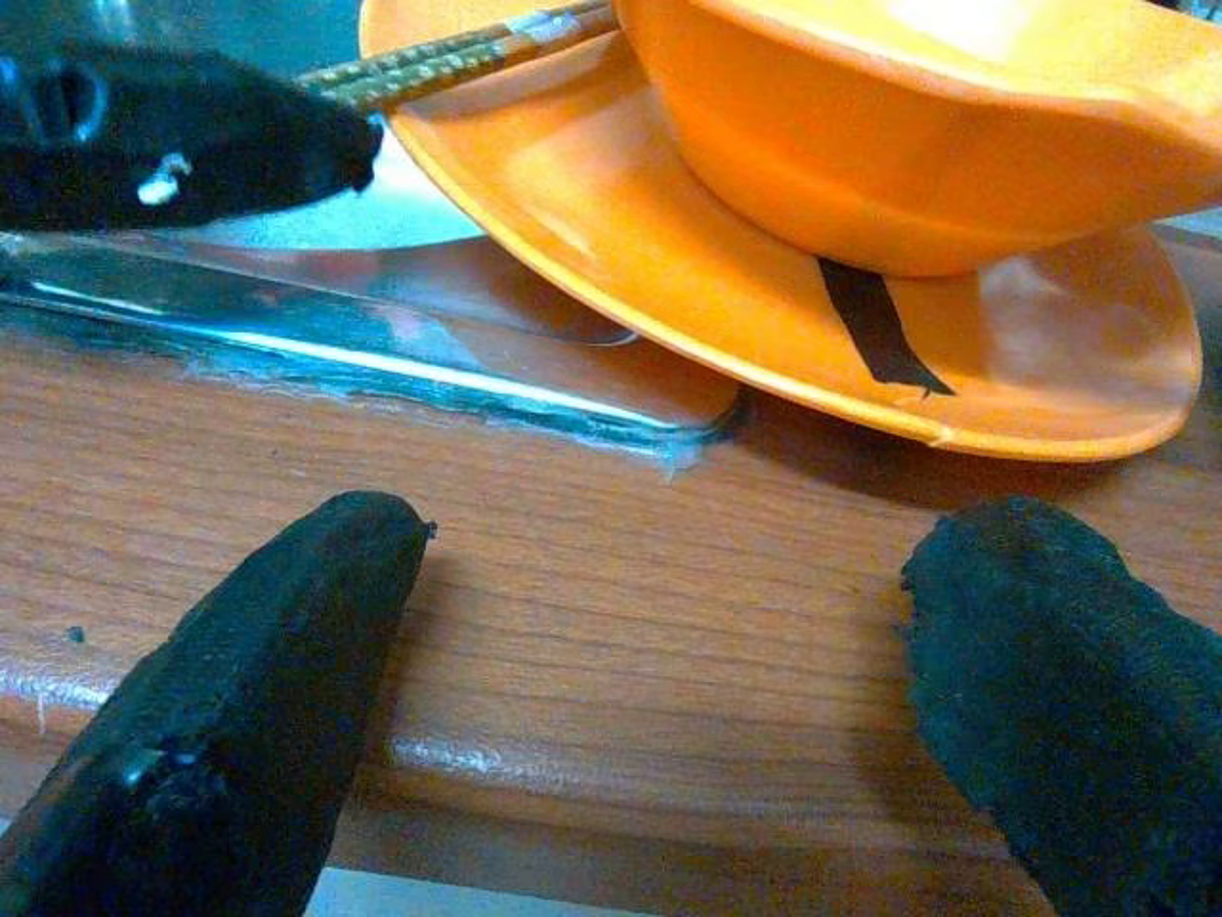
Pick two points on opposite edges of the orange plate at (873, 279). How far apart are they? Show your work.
Actual size ≈ 17.3 cm
Opposite edges: (408, 107), (1192, 398)
Size in the image = sqrt((1192 - 408)^2 + (398 - 107)^2) = 836 px
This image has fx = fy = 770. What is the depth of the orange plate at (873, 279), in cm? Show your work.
Depth = focal length * actual size / size in the image = 770 * 17.3 / 836 = 15.9 cm
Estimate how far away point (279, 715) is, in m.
0.06
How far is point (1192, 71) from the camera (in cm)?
20.5
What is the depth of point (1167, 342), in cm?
17.2
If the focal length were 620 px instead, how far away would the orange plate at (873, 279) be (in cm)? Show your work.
Depth = focal length * actual size / size in the image = 620 * 17.3 / 836 = 12.8 cm
